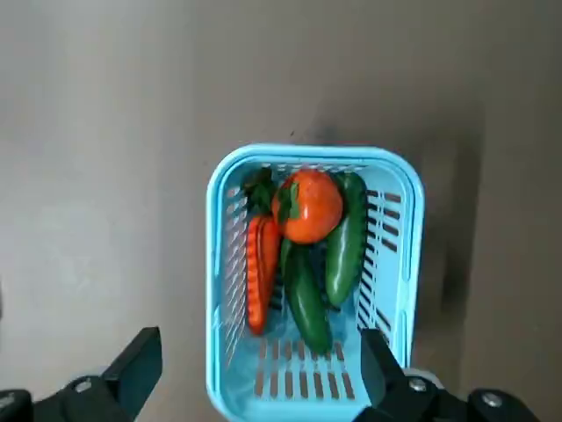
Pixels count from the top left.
* **fingertip line-up move for the tomato (centimeters; positive means left and down):** -3.8, -3.6
* **left or right from the fingertips to the long orange-red vegetable:** left
* **the shopping basket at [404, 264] offset from gripper (L/R) (centimeters; positive means left):** -12.6
* **approach-axis distance from the gripper tips to the tomato (centimeters):** 22.6
* **the shopping basket along-axis distance ahead of gripper (centimeters):** 17.1
* **forward end effector travel left to the long orange-red vegetable (centimeters):** 27.0
